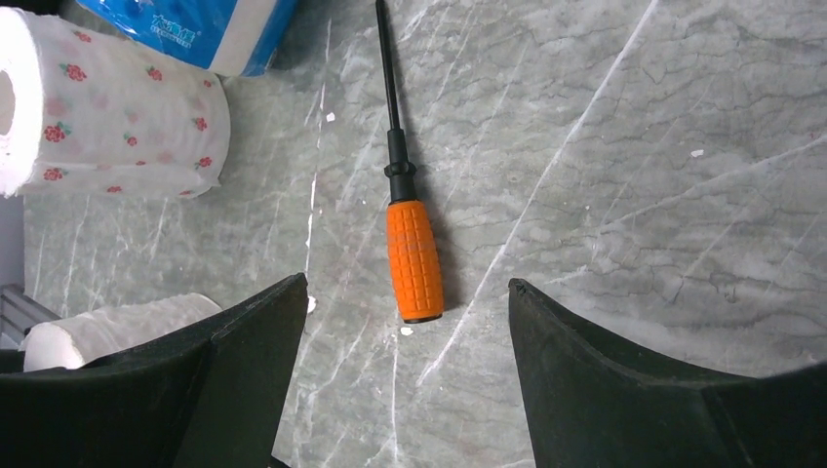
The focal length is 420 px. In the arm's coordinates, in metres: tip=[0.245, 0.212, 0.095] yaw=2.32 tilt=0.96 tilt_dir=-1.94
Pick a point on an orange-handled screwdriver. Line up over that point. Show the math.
Orange-handled screwdriver: at (412, 246)
Where the gripper would land: (496, 262)
Gap right in the picture ≈ -0.037 m
Gap up in the picture ≈ 0.009 m
Picture right, in the arm's axes = (cos(yaw), sin(yaw)) = (cos(2.32), sin(2.32)) = (-0.681, 0.732)
Picture up, in the arm's axes = (-sin(yaw), cos(yaw)) = (-0.732, -0.681)
Move = gap right · picture right + gap up · picture up = -0.037 · (-0.681, 0.732) + 0.009 · (-0.732, -0.681) = (0.019, -0.033) m
Goal = tip + move = (0.245, 0.212) + (0.019, -0.033) = (0.264, 0.179) m
Distance to move = √(0.019² + (-0.033)²) = 0.038 m
Lined up before the move (within 0.02 m)? 0.038 ≥ 0.02, so no
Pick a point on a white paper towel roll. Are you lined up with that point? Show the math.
White paper towel roll: at (116, 112)
Where the gripper would land: (496, 262)
Gap right in the picture ≈ -0.212 m
Gap up in the picture ≈ 0.088 m
Picture right, in the arm's axes = (cos(yaw), sin(yaw)) = (cos(2.32), sin(2.32)) = (-0.681, 0.732)
Picture up, in the arm's axes = (-sin(yaw), cos(yaw)) = (-0.732, -0.681)
Move = gap right · picture right + gap up · picture up = -0.212 · (-0.681, 0.732) + 0.088 · (-0.732, -0.681) = (0.080, -0.215) m
Goal = tip + move = (0.245, 0.212) + (0.080, -0.215) = (0.325, -0.003) m
Distance to move = √(0.080² + (-0.215)²) = 0.229 m
Lined up (within 0.02 m)? 0.229 ≥ 0.02, so no
